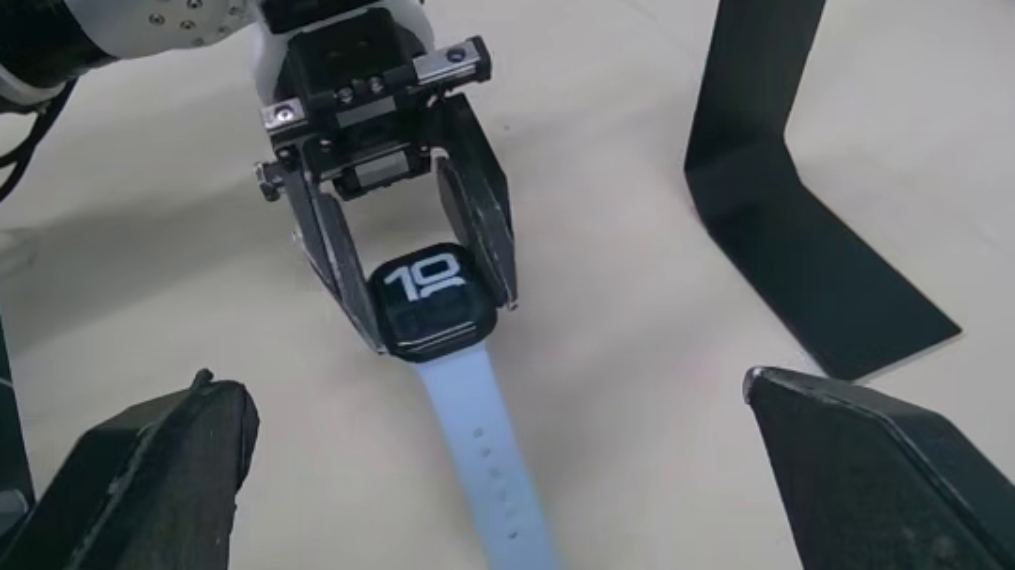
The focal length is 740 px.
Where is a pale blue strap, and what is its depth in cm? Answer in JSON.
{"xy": [459, 379], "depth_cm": 21.3}
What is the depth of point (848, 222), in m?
0.318
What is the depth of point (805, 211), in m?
0.325
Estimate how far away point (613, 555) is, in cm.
24.5
